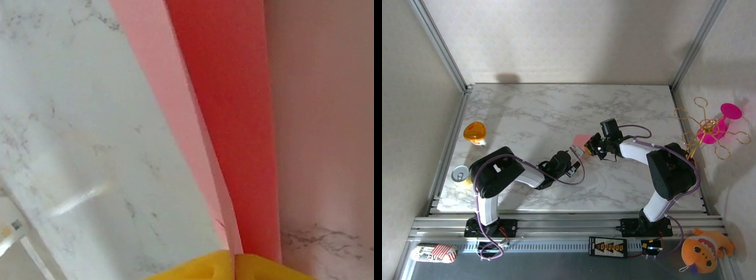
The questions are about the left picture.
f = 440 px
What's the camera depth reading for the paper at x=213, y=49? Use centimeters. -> 11.9 centimeters
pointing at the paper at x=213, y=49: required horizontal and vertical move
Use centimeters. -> Left 0.7 centimeters and up 3.6 centimeters
